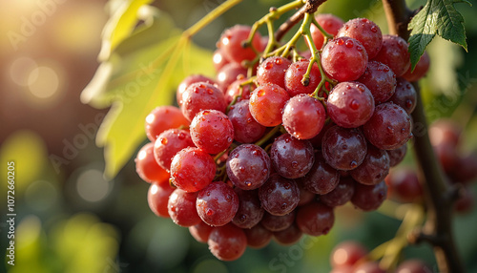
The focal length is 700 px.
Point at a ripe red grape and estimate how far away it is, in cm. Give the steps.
Position in the image: (388, 126)
Edges: (374, 145), (403, 109)
Apparent size = sqrt((403 - 374)^2 + (145 - 109)^2) = 46 px
Real size ≈ 1.9 cm
Distance = focal length * real size / apparent size = 700 * 1.9 / 46 = 28.9 cm
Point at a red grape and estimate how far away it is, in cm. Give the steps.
Position in the image: (350, 104)
Edges: (328, 112), (372, 96)
Apparent size = sqrt((372 - 328)^2 + (112 - 96)^2) = 47 px
Real size ≈ 1.8 cm
Distance = focal length * real size / apparent size = 700 * 1.8 / 47 = 26.8 cm
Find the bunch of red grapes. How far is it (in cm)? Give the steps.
Position in the image: (281, 137)
Edges: (150, 203), (427, 60)
Apparent size = sqrt((427 - 150)^2 + (203 - 60)^2) = 312 px
Real size ≈ 13.3 cm
Distance = focal length * real size / apparent size = 700 * 13.3 / 312 = 29.8 cm
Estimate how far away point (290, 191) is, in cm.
29.7
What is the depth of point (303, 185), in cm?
30.9
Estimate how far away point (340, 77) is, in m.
0.289
